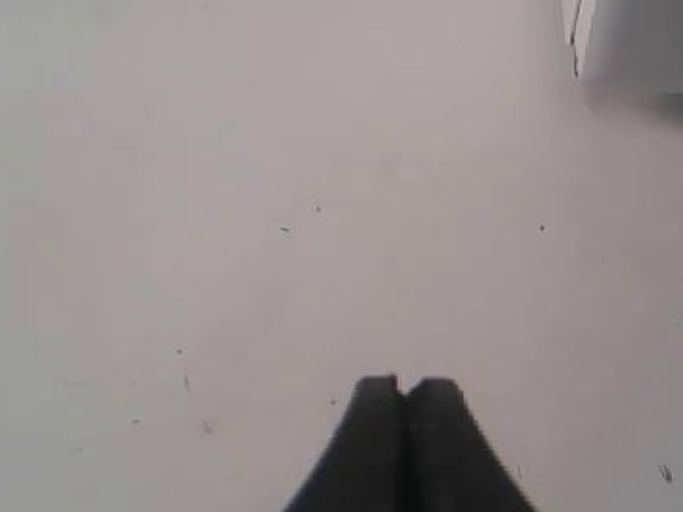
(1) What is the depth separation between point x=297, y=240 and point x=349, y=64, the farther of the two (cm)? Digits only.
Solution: 7.5
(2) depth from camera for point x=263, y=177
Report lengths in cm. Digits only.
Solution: 34.3
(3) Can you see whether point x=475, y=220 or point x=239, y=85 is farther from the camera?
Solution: point x=239, y=85
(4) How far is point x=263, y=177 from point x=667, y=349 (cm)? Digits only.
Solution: 15.4
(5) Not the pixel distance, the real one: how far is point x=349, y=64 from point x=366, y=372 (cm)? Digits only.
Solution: 16.4
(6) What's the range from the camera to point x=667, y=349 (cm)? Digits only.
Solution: 28.5
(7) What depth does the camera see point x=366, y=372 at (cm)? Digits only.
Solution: 28.0
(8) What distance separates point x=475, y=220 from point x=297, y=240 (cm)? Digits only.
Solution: 6.4
